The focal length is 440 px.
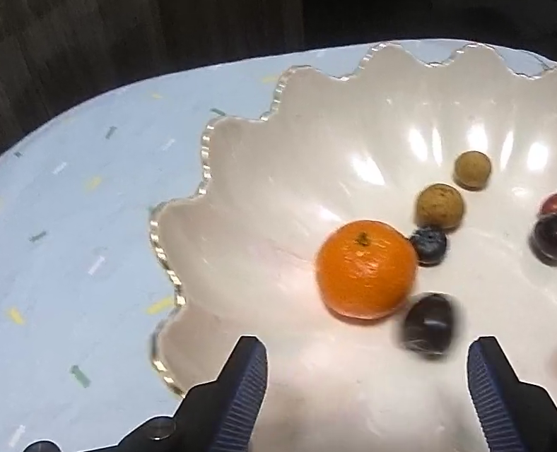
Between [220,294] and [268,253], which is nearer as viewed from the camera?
[220,294]

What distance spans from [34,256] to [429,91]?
0.282 meters

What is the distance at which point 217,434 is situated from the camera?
3.10 inches

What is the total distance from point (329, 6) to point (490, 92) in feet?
1.391

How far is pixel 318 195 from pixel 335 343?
8.9 centimetres

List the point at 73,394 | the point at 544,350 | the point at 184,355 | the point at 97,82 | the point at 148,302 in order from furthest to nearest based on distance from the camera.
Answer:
1. the point at 97,82
2. the point at 148,302
3. the point at 73,394
4. the point at 544,350
5. the point at 184,355

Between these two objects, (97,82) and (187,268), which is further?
(97,82)

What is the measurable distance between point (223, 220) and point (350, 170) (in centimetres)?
8.9

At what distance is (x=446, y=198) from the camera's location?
214 mm

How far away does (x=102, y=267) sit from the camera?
25.2 centimetres

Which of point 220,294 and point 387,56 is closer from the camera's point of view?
point 220,294

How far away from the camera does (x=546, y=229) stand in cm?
19.5

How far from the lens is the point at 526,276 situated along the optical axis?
20.1 centimetres

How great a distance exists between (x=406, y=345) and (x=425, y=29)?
458mm

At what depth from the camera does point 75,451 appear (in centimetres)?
17.7

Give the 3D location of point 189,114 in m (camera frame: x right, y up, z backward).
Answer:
(-0.077, 0.092, -0.350)

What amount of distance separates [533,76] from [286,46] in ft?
1.751

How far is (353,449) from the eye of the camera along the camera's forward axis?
15.0 cm

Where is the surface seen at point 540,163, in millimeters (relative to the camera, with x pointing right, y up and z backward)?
(162, 41, -235)

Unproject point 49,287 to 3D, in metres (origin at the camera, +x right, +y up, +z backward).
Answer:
(-0.147, -0.037, -0.245)

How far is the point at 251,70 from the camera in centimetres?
38.5

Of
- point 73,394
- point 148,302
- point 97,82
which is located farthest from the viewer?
point 97,82

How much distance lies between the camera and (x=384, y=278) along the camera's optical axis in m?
0.183
